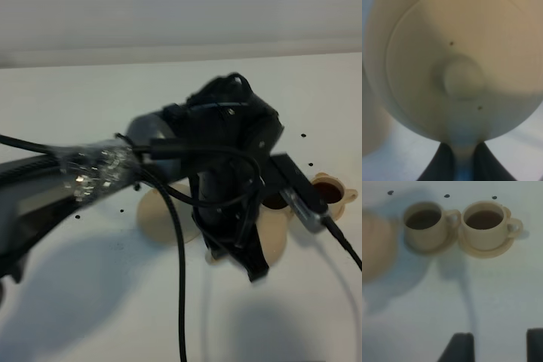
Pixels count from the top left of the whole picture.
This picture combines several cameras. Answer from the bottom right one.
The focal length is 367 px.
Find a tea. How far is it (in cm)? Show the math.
Position in the image: (483, 219)
Opposite edges: (466, 220), (502, 220)
Span in pixels = 502 - 466 = 36 px
Real span ≈ 4.0 cm
Depth = focal length * real span / span in pixels = 367 * 4.0 / 36 = 40.8 cm
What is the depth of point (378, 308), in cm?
39.4
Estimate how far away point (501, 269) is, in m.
0.41
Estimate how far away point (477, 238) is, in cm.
40.0
